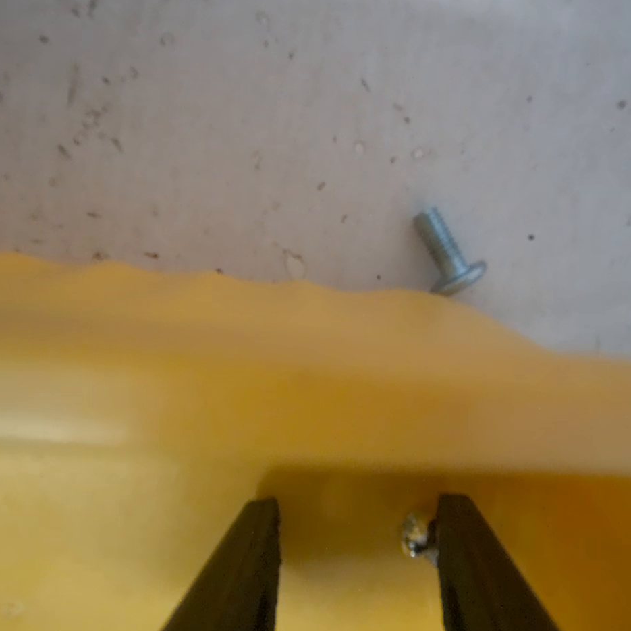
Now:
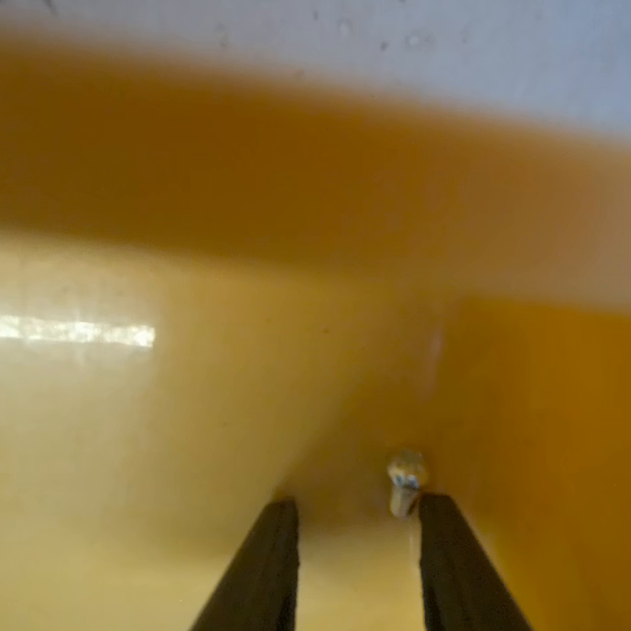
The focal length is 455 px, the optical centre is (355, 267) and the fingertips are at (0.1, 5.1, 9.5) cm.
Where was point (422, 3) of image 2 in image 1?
[424, 124]
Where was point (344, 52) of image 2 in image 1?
[359, 166]
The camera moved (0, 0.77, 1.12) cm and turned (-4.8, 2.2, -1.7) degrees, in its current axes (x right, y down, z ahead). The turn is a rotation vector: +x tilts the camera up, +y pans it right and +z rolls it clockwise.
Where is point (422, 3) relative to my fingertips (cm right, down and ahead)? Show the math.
In image 1: (424, 124)
Lens distortion: small
Corrected for the turn = (424, 124) rotated by (4.8, -2.2, 1.7) degrees = (413, 84)
Parallax in y = 84 − 3 = 81 px
Pixels from centre = 84 − 267 = -183 px
Depth = (focal length × move down − pixels from centre × move ahead) ÷ parallax = (455 × 0.77 − (-183) × 1.12) ÷ 81 = (350.35 − (-204.96)) ÷ 81 = 555.31 ÷ 81 = 6.9 cm
Right of the camera ≈ 1.0 cm
Down from the camera ≈ -3.7 cm
Offset = (right, down, depth) − fingertips = (1.0, -3.7, 6.9) − (0.1, 5.1, 9.5) = (0.9, -8.8, -2.6) cm
Between the fingers? no
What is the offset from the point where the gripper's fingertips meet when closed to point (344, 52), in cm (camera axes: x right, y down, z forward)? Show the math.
In image 1: (359, 166)
Lens distortion: small
Corrected for the turn = (359, 166) rotated by (4.8, -2.2, 1.7) degrees = (345, 125)
Parallax in y = 125 − 52 = 73 px
Pixels from centre = 125 − 267 = -142 px
Depth = (focal length × move down − pixels from centre × move ahead) ÷ parallax = (455 × 0.77 − (-142) × 1.12) ÷ 73 = (350.35 − (-159.04)) ÷ 73 = 509.39 ÷ 73 = 7.0 cm
Right of the camera ≈ -0.2 cm
Down from the camera ≈ -3.1 cm
Offset = (right, down, depth) − fingertips = (-0.2, -3.1, 7.0) − (0.1, 5.1, 9.5) = (-0.3, -8.2, -2.5) cm
Between the fingers? no
